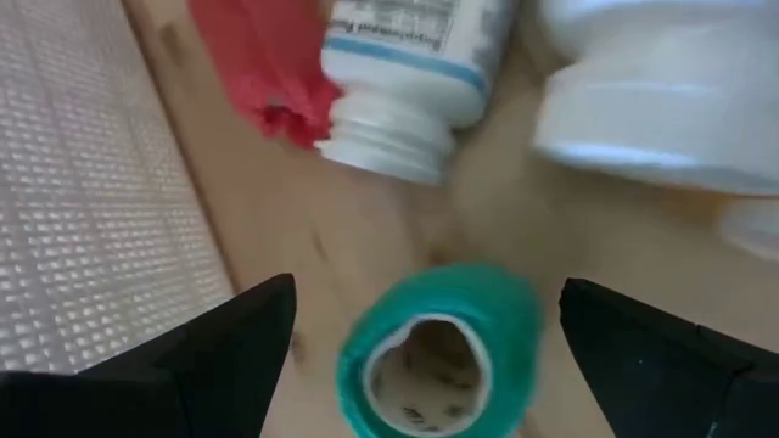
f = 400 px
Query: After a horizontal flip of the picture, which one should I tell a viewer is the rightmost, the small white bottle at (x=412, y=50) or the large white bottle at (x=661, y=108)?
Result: the small white bottle
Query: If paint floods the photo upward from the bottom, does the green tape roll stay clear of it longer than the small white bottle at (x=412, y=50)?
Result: no
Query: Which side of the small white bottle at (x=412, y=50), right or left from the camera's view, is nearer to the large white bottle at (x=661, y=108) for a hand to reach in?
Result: right
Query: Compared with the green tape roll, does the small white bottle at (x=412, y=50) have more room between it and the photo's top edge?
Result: no
